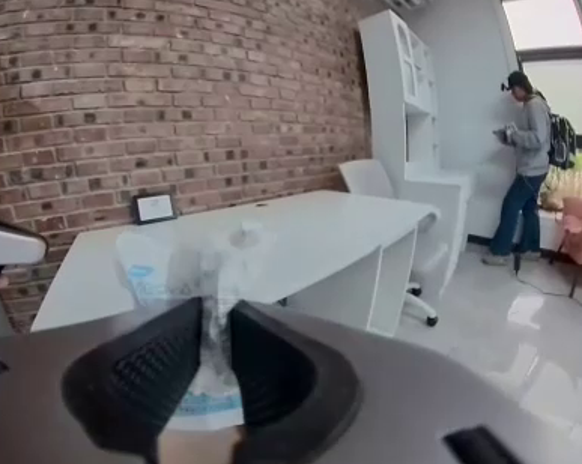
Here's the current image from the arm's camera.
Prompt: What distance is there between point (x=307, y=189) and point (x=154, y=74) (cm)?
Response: About 97.7 centimetres apart.

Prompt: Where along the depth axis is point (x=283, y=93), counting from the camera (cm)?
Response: That's 103.0 centimetres.

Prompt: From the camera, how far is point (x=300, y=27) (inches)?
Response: The depth is 39.5 inches.

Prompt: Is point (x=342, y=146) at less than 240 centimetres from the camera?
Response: Yes

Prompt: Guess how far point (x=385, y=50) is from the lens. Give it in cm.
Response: 126.1 centimetres, roughly.

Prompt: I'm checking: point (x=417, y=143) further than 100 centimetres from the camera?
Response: Yes

